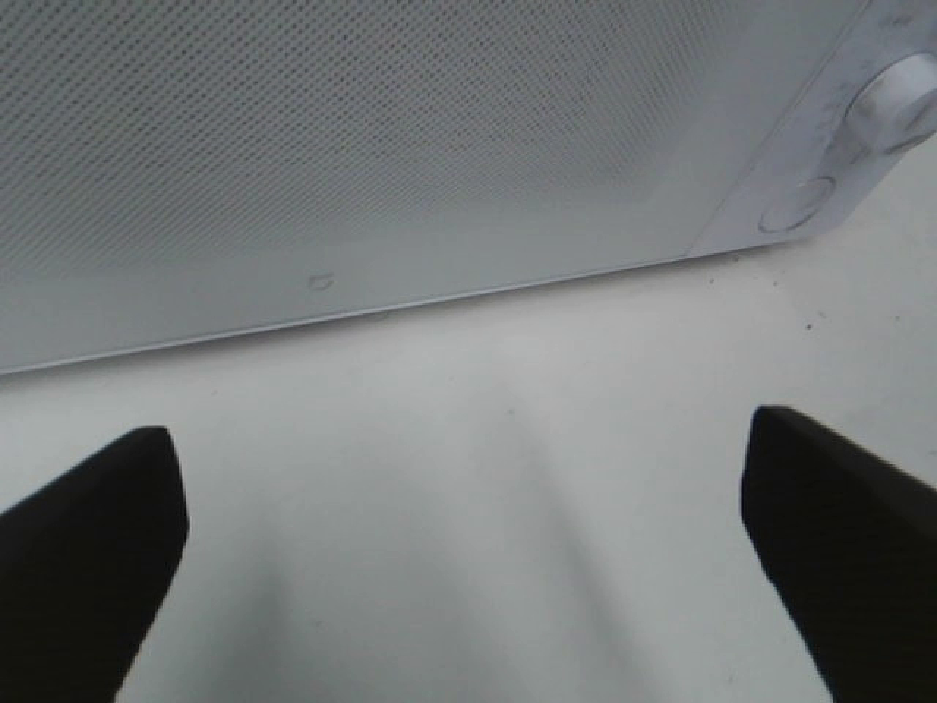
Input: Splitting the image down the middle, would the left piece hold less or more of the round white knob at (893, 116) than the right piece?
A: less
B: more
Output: A
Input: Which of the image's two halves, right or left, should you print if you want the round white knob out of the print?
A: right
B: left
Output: B
